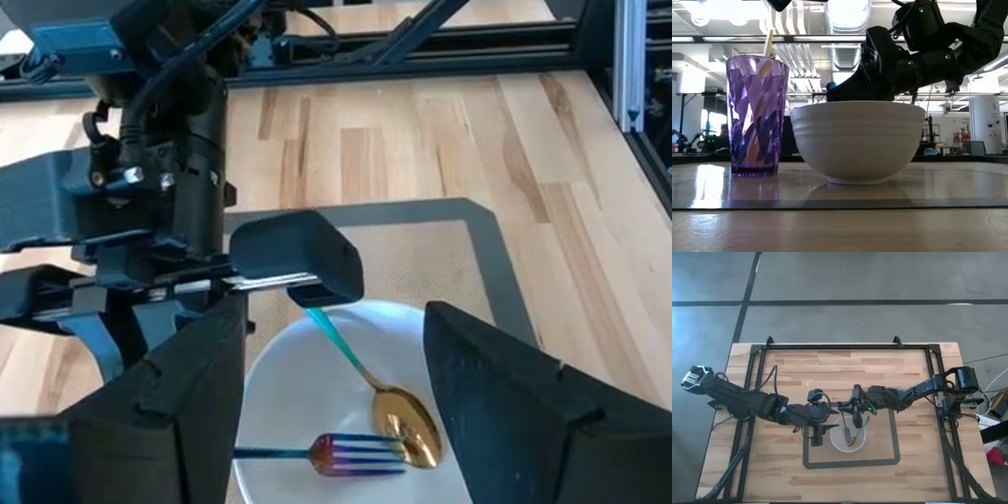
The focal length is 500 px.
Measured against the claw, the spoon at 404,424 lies right.
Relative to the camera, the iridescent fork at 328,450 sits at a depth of 0.284 metres.
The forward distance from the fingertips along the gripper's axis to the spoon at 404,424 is 0.148 metres.
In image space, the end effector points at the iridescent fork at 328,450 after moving down.
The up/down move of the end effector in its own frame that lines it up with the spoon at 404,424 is 0.156 metres down.
